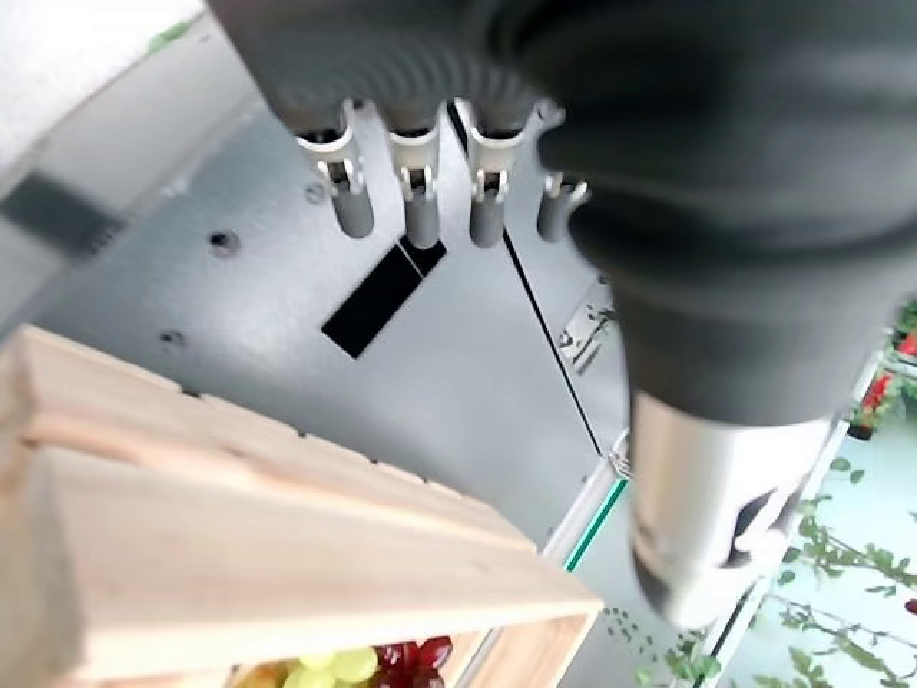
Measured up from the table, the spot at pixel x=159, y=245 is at 0.0 cm.
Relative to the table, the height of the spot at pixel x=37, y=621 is 12.3 cm.
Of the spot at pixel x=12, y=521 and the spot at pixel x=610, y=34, the spot at pixel x=610, y=34 is higher.
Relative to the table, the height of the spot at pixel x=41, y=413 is 6.6 cm.
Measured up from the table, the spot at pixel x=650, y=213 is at 17.6 cm.
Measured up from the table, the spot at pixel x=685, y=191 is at 18.1 cm.
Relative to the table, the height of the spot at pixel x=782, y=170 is 18.9 cm.
